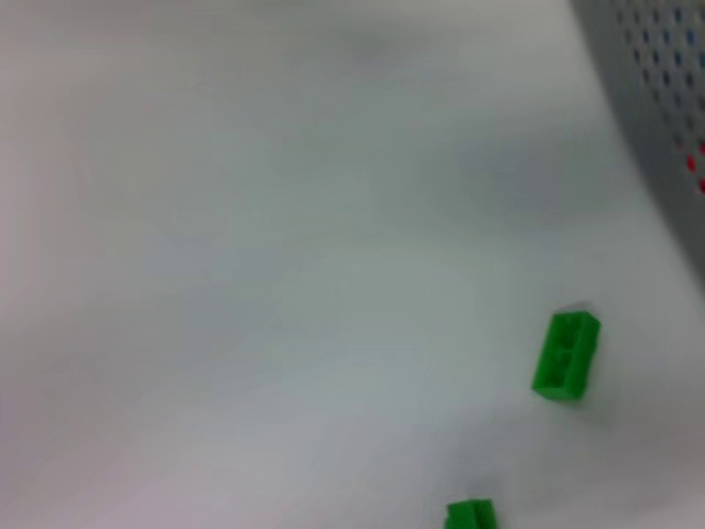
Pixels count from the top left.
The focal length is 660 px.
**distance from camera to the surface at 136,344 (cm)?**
~26.8cm.

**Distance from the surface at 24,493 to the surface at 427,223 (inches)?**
~7.4in.

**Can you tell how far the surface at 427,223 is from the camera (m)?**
~0.287m.

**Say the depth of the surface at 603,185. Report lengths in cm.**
~29.2cm.

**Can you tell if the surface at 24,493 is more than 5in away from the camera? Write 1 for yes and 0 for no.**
1

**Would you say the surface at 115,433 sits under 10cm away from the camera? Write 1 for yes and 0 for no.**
0

